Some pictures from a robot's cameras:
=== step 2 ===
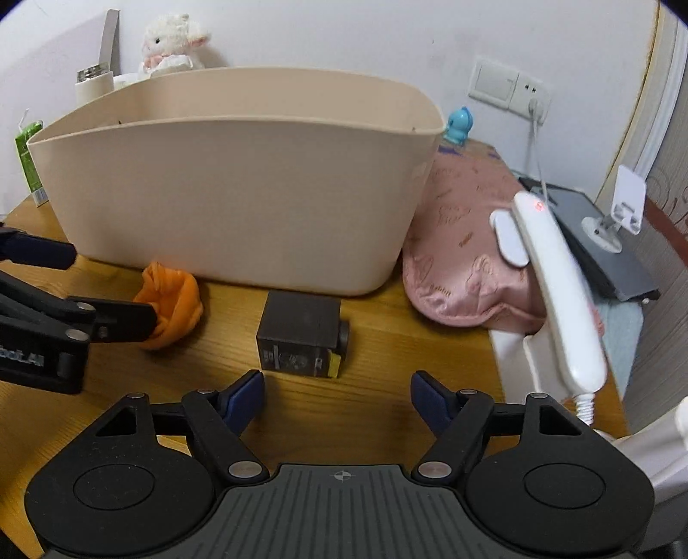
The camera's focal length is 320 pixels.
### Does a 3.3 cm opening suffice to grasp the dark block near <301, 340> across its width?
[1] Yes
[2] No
[2] No

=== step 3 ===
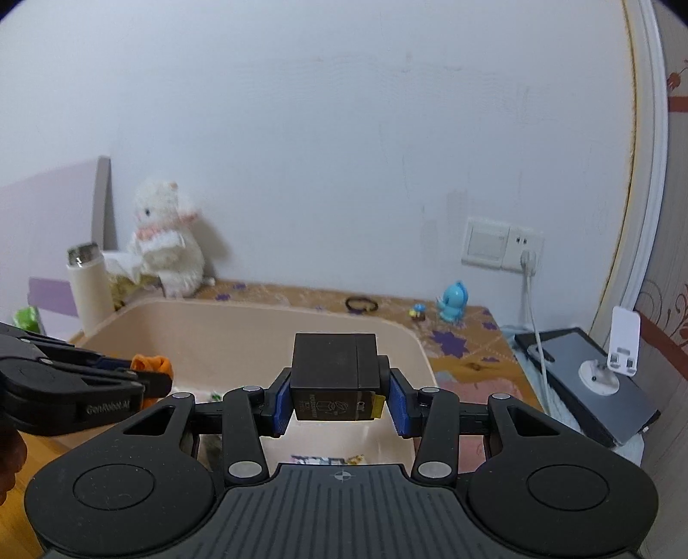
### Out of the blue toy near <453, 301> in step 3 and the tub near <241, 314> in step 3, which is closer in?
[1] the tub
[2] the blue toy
[1] the tub

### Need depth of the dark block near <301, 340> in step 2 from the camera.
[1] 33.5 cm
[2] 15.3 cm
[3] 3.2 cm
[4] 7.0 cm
[2] 15.3 cm

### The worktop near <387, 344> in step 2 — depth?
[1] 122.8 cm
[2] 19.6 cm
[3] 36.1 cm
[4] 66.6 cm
[2] 19.6 cm

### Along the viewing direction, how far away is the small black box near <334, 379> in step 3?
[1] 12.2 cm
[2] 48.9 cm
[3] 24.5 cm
[1] 12.2 cm

